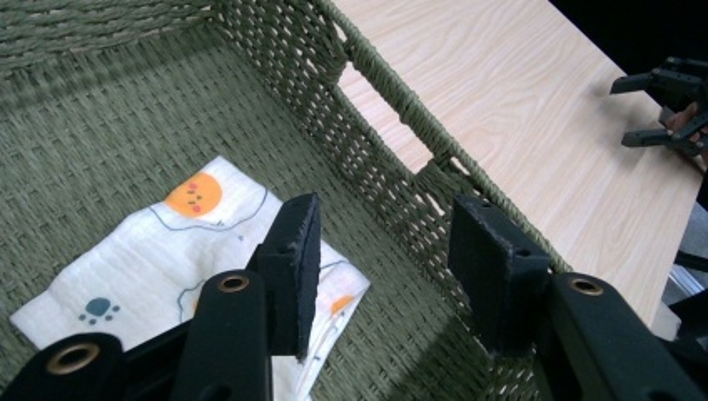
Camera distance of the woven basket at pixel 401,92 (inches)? Maybe 7.9 inches.
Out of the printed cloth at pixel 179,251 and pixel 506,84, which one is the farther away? Looks like pixel 506,84.
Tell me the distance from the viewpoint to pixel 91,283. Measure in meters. Roughly 0.207 meters from the viewpoint.
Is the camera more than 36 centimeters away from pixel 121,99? No.
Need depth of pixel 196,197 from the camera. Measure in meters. Somewhere near 0.240 meters.
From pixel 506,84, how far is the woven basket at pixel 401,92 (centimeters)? The distance is about 29.9 centimeters.
